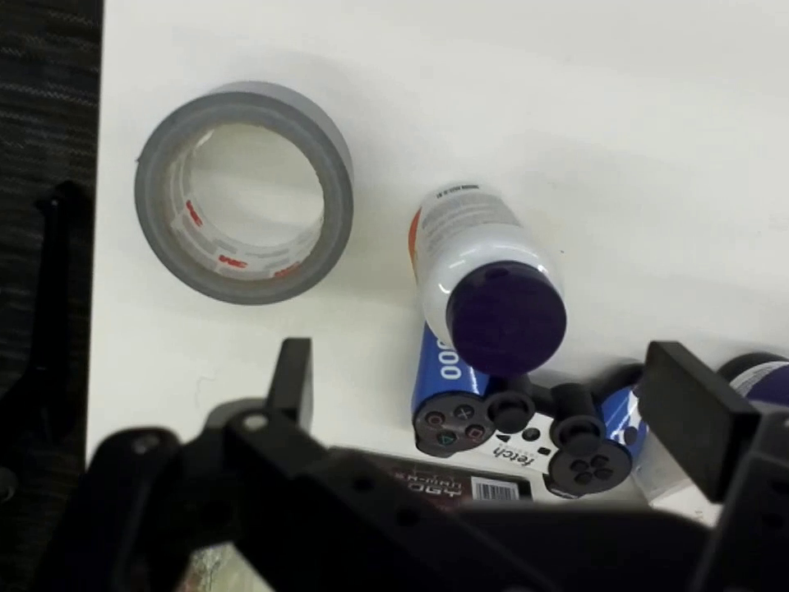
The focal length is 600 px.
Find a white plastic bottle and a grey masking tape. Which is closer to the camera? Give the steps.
White plastic bottle: at (489, 293), depth ~ 23.6 cm
Grey masking tape: at (245, 274), depth ~ 30.7 cm
Comparison: 23.6 < 30.7
Closer to the camera: white plastic bottle
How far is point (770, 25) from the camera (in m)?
0.301
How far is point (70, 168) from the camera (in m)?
1.096
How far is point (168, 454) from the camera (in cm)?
10.4
